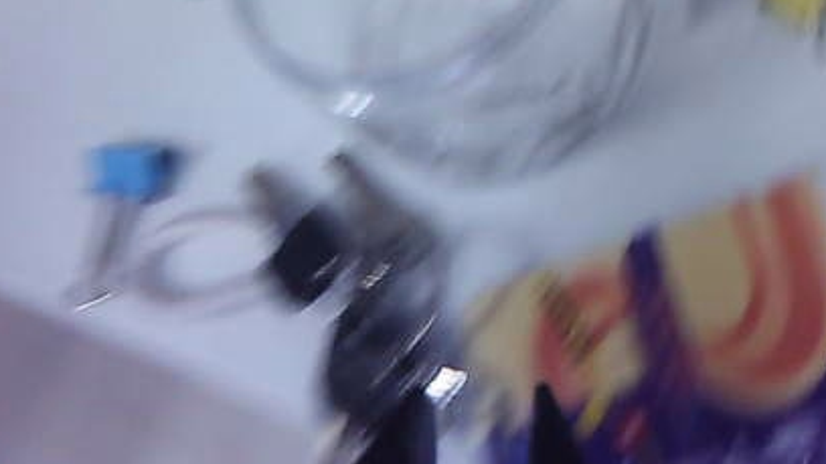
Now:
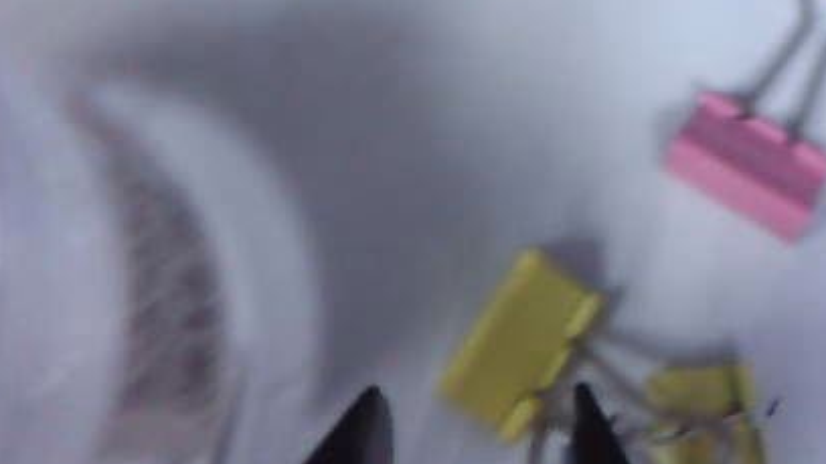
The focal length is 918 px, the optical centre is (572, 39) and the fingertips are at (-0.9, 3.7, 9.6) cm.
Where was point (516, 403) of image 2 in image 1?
[809, 1]
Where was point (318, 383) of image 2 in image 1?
[689, 15]
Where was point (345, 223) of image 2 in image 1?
out of view
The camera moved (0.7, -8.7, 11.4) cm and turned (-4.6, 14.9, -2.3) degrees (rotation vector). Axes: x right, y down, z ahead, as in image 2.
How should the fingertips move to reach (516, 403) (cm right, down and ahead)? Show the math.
Same point in image 1: (809, 1)
Lens distortion: small
With the camera's turn undone = (809, 1) rotated by (4.6, -14.9, 2.3) degrees = (569, -67)
Shift in y = -67 - 403 = -470 px
Pixels from centre = -67 - 39 = -106 px
Depth = (focal length · move down - pixels from centre · move ahead) / shift = (918 · (-8.7) - (-106) · 11.4) / (-470) = (-7986.6 - (-1208.4)) / (-470) = -6778.2 / (-470) = 14.4 cm
Right of the camera = (x - centre x) · depth / focal length = (516 - 572) · 14.4 / 918 = -0.9 cm
Down from the camera = (y - centre y) · depth / focal length = (403 - 39) · 14.4 / 918 = 5.7 cm
From the fingertips = (right, down, depth) - fingertips = (-0.9, 5.7, 14.4) - (-0.9, 3.7, 9.6) = (0.0, 2.0, 4.8) cm
Would the fingertips close on that exact spot? no
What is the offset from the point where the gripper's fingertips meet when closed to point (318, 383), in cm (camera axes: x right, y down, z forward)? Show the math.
Same point in image 1: (689, 15)
Lens distortion: small
With the camera's turn undone = (689, 15) rotated by (4.6, -14.9, 2.3) degrees = (451, -60)
Shift in y = -60 - 383 = -443 px
Pixels from centre = -60 - 39 = -99 px
Depth = (focal length · move down - pixels from centre · move ahead) / shift = (918 · (-8.7) - (-99) · 11.4) / (-443) = (-7986.6 - (-1128.6)) / (-443) = -6858 / (-443) = 15.5 cm
Right of the camera = (x - centre x) · depth / focal length = (318 - 572) · 15.5 / 918 = -4.3 cm
Down from the camera = (y - centre y) · depth / focal length = (383 - 39) · 15.5 / 918 = 5.8 cm
From the fingertips = (right, down, depth) - fingertips = (-4.3, 5.8, 15.5) - (-0.9, 3.7, 9.6) = (-3.4, 2.1, 5.9) cm
Would the fingertips close on that exact spot? no
